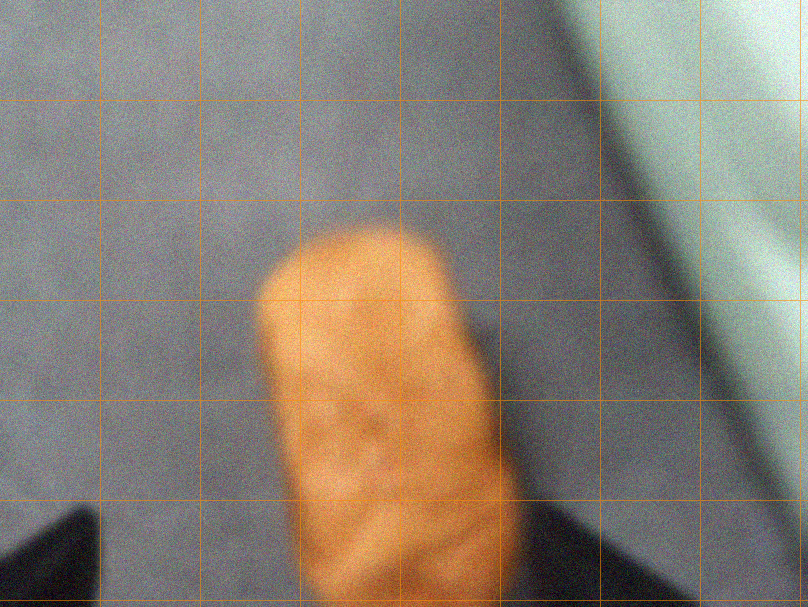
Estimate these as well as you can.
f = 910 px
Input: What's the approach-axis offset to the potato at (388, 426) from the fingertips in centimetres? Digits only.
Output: 5.8
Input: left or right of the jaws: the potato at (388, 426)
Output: right
